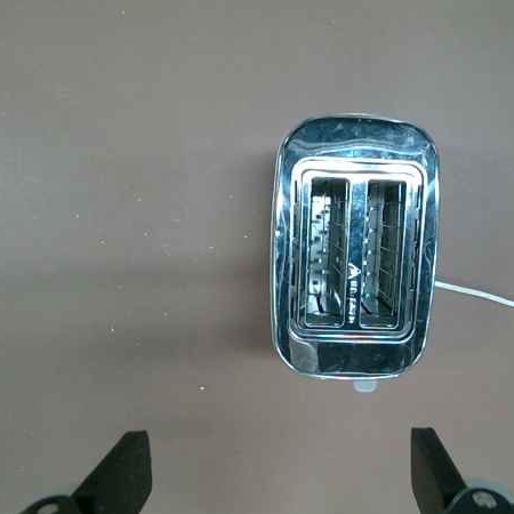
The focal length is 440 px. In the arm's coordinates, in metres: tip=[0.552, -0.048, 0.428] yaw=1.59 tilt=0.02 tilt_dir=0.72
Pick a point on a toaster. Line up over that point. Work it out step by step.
Toaster: pixel (355, 274)
Where the gripper would land: (292, 304)
Offset right in the image ≈ 0.061 m
Offset up in the image ≈ 0.027 m
Image right, in the arm's axes = (cos(yaw), sin(yaw)) = (cos(1.59), sin(1.59)) = (-0.019, 1.000)
Image up, in the arm's axes = (-sin(yaw), cos(yaw)) = (-1.000, -0.019)
Move = offset right * image right + offset up * image up = 0.061 * (-0.019, 1.000) + 0.027 * (-1.000, -0.019) = (-0.028, 0.060) m
Target = tip + move = (0.552, -0.048) + (-0.028, 0.060) = (0.524, 0.012) m
Length of the move = sqrt((-0.028)^2 + 0.060^2) = 0.066 m
Lined up before the move (within 0.02 m)? 0.066 >= 0.02, so no
